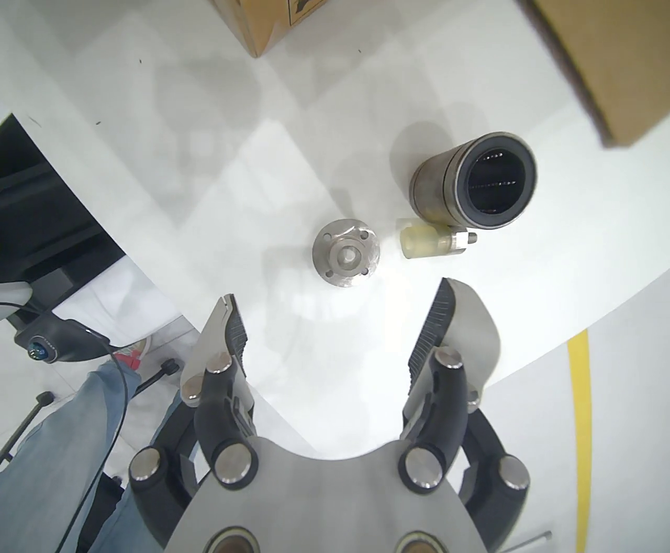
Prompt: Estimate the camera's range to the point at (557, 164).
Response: roughly 22.5 cm

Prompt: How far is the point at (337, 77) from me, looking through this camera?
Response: roughly 18.7 cm

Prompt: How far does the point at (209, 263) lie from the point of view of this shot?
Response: roughly 22.1 cm

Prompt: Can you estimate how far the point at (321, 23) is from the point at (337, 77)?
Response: roughly 3.9 cm

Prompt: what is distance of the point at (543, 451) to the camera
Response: roughly 121.3 cm

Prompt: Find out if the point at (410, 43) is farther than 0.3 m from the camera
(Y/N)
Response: N

